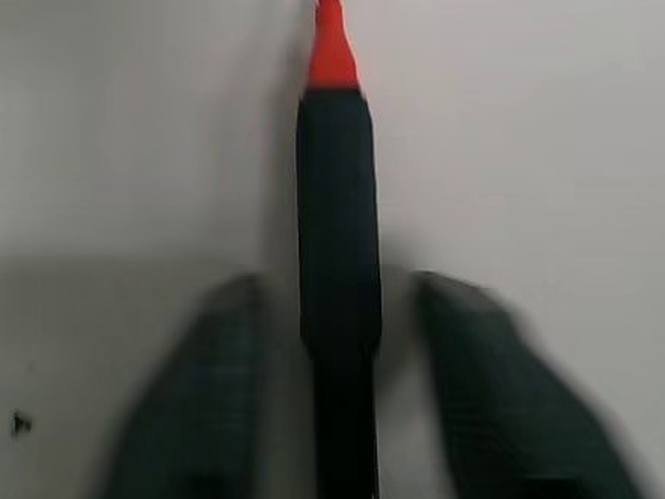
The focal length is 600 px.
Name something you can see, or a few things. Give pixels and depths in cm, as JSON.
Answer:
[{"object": "slim marker", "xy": [337, 223], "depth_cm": 9.4}]

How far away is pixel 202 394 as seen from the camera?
0.07 meters

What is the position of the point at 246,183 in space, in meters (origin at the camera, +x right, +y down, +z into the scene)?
(-0.016, -0.012, 0.110)

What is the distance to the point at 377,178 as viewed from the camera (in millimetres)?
113

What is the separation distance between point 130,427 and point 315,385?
0.111ft

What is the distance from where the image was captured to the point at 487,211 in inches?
4.47

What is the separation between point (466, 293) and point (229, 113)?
2.24 inches

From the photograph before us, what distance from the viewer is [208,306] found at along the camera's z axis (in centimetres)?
8.4

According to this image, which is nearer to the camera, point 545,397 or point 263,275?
point 545,397

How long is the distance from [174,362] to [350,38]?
0.247ft

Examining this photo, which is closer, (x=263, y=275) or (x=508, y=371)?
(x=508, y=371)

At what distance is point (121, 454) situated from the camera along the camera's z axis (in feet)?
0.21

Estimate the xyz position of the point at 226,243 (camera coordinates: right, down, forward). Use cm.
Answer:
(-1.9, -0.1, 10.8)

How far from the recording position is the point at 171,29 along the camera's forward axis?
0.12 meters

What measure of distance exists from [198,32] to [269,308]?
0.187 ft

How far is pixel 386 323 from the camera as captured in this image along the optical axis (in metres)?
0.10

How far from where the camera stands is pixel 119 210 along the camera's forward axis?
0.11 meters
